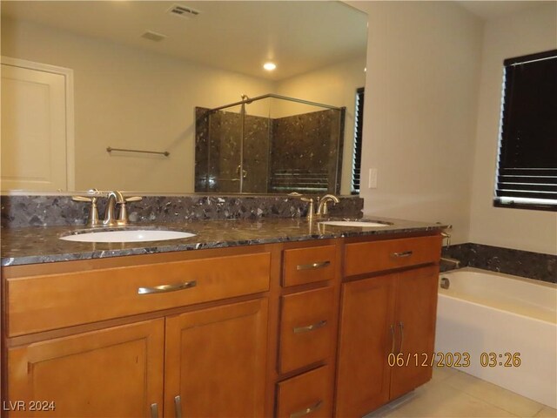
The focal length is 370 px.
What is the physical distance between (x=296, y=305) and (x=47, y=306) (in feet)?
2.49

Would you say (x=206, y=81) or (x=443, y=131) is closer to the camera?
(x=206, y=81)

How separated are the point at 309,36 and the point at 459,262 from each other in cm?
204

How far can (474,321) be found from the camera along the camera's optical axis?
2189 mm

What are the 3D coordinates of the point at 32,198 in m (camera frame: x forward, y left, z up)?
(1.29, 0.84, 0.03)

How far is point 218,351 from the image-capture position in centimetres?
114

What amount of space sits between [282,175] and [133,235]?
0.89 m

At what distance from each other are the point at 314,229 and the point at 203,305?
58 cm

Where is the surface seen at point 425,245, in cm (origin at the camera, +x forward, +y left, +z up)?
(176, -69, -17)

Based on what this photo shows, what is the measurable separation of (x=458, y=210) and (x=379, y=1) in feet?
5.56

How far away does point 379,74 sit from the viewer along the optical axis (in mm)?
2303

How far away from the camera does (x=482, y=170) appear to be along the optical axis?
9.99 feet

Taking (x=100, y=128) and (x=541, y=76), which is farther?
(x=541, y=76)

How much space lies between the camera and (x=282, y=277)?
4.17ft

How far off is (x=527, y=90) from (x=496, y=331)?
1839mm

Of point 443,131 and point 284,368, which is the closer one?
point 284,368

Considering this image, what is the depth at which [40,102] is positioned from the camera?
4.32ft

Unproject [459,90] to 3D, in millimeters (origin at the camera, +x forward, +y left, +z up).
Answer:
(2869, -1392, 911)

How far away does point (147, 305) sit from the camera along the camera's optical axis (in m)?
0.99

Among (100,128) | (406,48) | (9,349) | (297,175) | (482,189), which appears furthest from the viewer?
(482,189)

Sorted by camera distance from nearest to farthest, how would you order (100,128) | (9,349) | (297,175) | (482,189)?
(9,349) → (100,128) → (297,175) → (482,189)

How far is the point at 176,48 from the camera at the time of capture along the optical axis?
159 cm

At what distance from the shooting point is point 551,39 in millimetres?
2645
